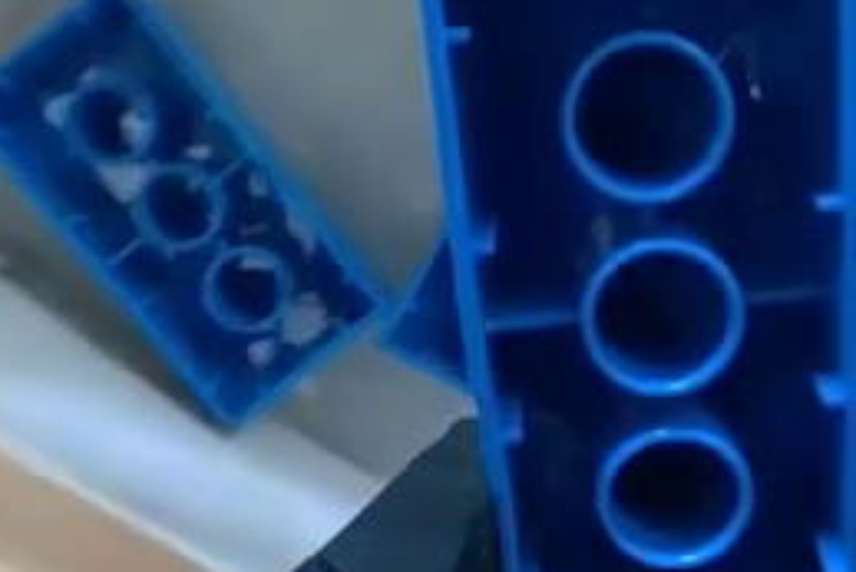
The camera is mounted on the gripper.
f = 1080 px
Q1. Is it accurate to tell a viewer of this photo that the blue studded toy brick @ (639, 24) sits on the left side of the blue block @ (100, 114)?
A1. no

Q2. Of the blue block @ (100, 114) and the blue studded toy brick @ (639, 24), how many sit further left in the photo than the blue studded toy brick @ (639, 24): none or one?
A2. one

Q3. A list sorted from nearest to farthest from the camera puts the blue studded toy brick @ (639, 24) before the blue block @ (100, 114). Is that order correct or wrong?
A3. correct

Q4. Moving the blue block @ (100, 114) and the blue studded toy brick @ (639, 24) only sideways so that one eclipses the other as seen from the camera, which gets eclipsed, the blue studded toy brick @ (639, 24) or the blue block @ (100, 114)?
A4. the blue block

